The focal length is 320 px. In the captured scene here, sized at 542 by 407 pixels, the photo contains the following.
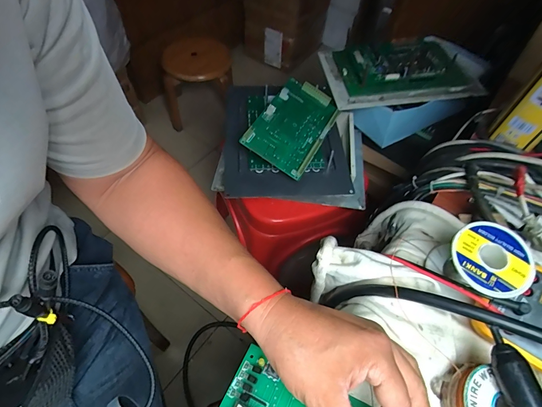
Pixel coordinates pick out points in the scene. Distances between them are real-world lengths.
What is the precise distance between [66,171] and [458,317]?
37.8 cm

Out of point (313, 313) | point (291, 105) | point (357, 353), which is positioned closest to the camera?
point (357, 353)

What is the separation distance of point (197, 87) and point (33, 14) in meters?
1.293

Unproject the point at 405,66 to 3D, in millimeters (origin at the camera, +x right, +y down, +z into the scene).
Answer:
(272, -278, 650)

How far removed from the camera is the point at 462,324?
30.8 cm

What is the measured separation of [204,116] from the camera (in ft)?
4.567

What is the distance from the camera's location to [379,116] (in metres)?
0.629

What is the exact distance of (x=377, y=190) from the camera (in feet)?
2.778

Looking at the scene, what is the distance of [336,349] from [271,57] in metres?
1.466

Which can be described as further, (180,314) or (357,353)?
(180,314)

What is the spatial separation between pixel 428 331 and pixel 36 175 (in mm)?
342

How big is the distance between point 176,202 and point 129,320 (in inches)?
8.47

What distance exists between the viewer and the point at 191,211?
0.294 m

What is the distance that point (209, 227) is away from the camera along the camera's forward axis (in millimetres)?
292

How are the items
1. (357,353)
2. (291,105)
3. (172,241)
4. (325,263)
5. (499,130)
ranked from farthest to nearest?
(291,105) → (499,130) → (325,263) → (172,241) → (357,353)

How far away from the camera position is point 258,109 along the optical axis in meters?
0.662

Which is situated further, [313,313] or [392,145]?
[392,145]

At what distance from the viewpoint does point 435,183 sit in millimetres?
429

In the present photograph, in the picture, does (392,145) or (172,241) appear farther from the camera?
(392,145)

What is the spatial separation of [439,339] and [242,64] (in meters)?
1.473

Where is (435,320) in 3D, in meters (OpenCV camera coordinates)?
(0.155, 0.110, 0.302)

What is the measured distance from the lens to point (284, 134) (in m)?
0.560

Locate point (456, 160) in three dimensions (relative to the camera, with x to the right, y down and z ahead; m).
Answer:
(0.262, -0.061, 0.454)
